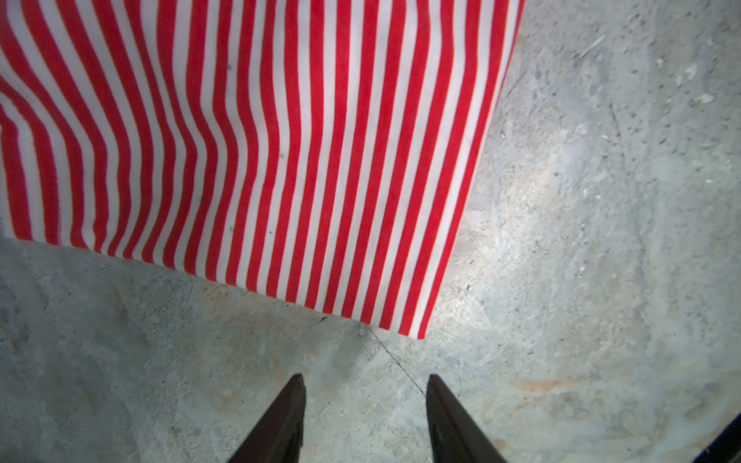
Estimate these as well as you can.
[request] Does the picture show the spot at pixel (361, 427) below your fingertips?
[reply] Yes.
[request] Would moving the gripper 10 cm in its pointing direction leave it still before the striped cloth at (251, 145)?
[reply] no
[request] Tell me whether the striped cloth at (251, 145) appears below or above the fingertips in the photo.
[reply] In the photo, the striped cloth at (251, 145) is above the fingertips.
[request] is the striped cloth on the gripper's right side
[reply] no
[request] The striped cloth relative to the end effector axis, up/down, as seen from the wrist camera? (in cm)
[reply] 6.9 cm up in the tool frame.
